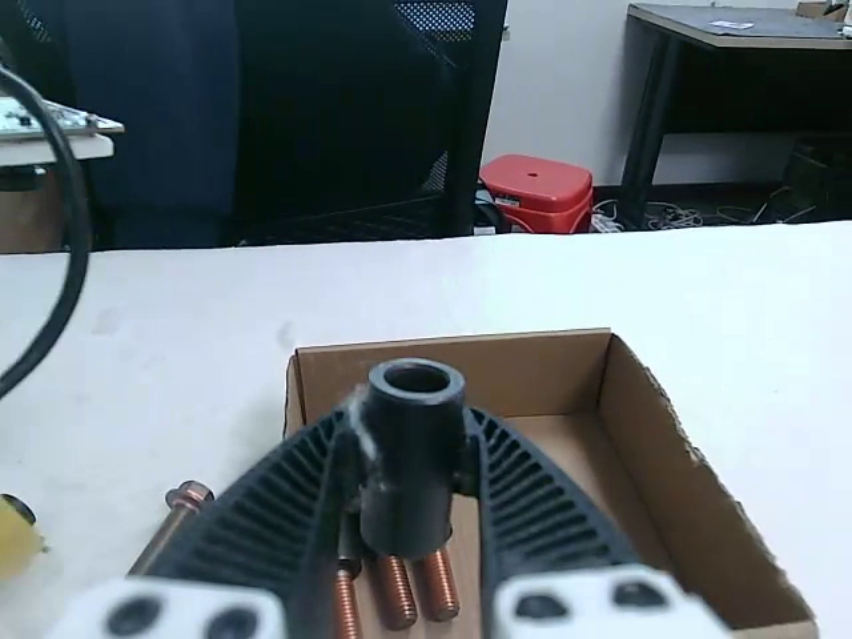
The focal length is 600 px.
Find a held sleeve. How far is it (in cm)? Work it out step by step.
Pixel: (406, 466)
Endpoints: (366, 462), (467, 454)
Apparent span = sqrt((467 - 366)**2 + (462 - 454)**2) = 101 px
Actual span ~ 2.1 cm
Depth = focal length * actual span / apparent span = 600 * 2.1 / 101 = 12.5 cm
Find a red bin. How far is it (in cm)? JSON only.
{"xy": [535, 191], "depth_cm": 123.1}
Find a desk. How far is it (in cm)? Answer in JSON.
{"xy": [746, 27], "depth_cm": 145.0}
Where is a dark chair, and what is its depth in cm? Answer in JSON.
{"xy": [361, 108], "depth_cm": 55.2}
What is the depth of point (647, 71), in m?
1.727
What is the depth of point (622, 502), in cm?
25.5
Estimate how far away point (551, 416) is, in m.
0.298
